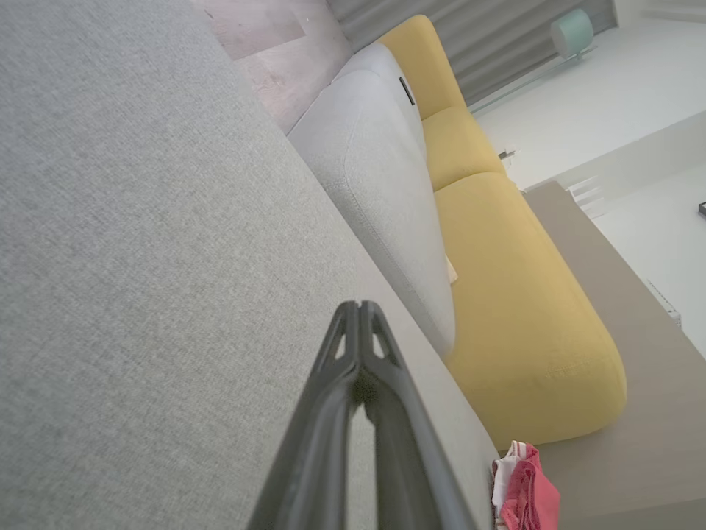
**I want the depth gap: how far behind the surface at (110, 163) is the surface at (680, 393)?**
About 68.2 cm

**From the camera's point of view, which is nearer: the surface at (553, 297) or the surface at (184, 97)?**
The surface at (184, 97)

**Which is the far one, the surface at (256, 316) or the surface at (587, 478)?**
The surface at (587, 478)

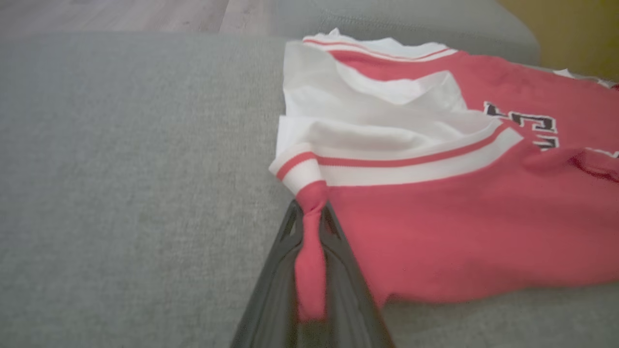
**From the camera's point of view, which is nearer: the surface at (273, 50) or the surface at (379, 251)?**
The surface at (379, 251)

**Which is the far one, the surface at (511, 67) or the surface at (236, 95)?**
The surface at (511, 67)

